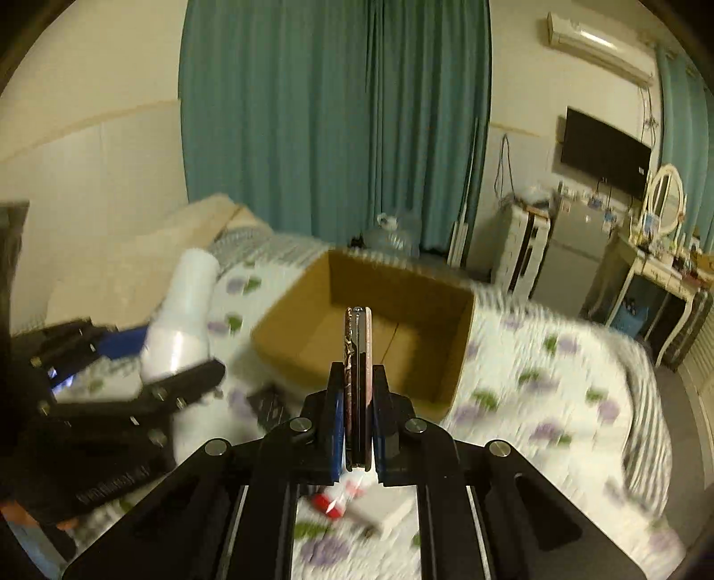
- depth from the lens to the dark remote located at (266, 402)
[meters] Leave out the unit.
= 0.311
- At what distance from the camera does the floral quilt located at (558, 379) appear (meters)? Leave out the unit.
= 0.311
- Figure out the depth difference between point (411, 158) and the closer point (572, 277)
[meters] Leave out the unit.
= 0.608
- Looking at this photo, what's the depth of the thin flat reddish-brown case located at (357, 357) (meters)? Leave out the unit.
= 0.104
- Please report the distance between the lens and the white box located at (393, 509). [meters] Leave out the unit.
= 0.212
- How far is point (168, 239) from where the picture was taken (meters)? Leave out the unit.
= 0.592
